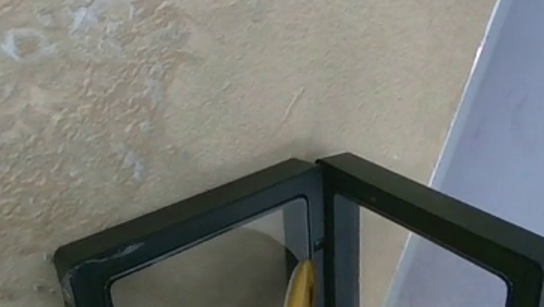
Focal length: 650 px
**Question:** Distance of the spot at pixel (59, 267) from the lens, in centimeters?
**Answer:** 13.3 cm

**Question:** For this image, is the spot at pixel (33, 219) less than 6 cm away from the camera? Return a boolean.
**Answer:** false

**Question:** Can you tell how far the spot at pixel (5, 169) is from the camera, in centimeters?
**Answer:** 12.5 cm

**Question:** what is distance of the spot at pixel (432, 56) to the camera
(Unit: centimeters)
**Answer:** 20.2 cm

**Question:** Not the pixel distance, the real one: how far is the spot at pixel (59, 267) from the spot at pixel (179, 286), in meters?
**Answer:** 0.034 m

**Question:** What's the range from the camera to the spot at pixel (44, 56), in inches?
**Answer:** 4.9 in

